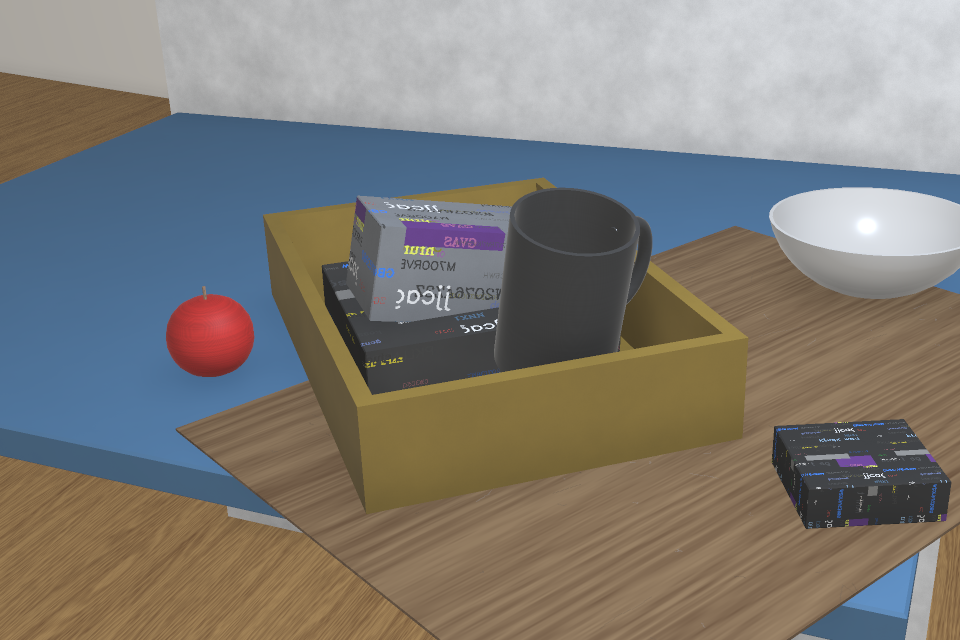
Determine whether the mug at (567, 286) is positioned at a distance of less than 420 mm from the camera. (Y/N) Answer: N
Depth order question: does the box at (859, 474) come after the bowl at (870, 233) going away from the camera? (Y/N) Answer: N
Can you tell if the spot at (433, 441) is more than 2000 mm away from the camera? (Y/N) Answer: N
